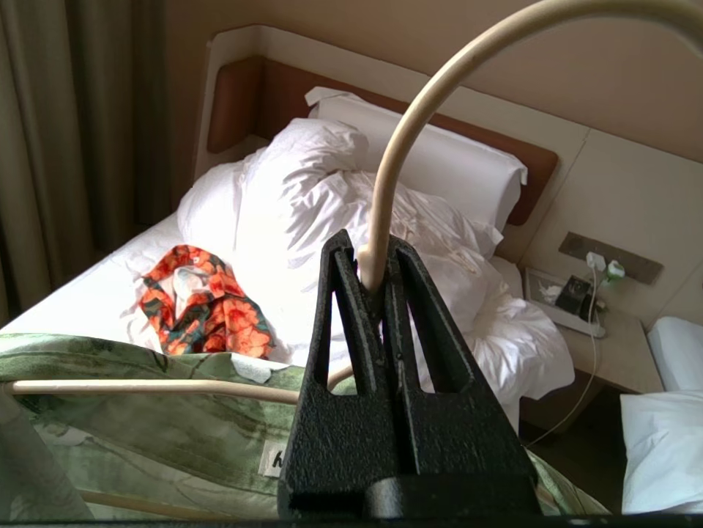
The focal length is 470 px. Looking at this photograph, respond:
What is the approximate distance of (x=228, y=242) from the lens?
49.33 inches

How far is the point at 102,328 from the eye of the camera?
1.10 m

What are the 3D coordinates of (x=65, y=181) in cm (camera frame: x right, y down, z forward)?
(-111.8, -32.2, 179.7)

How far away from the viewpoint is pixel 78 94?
181.0 centimetres

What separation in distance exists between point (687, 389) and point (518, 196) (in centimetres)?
80.8

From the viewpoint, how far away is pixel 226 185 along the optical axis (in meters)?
1.36

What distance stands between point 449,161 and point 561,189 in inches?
20.39

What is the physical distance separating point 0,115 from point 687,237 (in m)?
2.37

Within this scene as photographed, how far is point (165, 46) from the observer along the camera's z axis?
76.35 inches

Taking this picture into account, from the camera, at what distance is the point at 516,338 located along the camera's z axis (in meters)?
1.25

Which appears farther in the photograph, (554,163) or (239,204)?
(554,163)

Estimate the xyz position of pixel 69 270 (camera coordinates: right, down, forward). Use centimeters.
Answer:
(-118.3, 2.6, 192.7)

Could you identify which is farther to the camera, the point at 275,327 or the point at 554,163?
the point at 554,163

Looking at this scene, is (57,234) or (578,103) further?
(57,234)

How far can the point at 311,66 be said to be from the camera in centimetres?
164.3

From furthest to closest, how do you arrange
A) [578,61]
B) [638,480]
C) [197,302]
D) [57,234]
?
[57,234]
[578,61]
[638,480]
[197,302]

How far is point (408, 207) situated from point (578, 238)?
0.86 meters

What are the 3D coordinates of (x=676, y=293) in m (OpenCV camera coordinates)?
(1.228, 0.112, 1.810)

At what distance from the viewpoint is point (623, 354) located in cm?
167.8

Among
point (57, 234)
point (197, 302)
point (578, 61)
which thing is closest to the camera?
point (197, 302)

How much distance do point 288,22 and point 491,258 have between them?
1.15 metres

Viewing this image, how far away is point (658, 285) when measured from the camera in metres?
1.81

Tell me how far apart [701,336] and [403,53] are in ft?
4.92
